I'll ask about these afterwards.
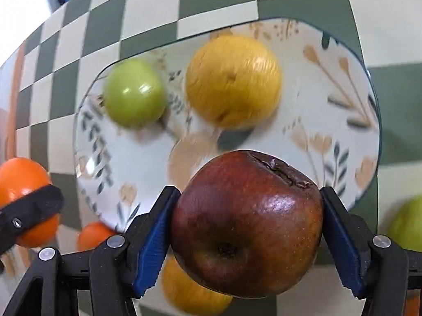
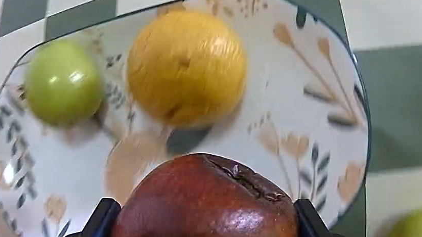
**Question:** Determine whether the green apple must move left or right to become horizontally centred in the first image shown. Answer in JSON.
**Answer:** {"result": "right"}

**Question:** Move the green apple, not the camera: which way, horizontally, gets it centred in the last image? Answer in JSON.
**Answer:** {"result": "right"}

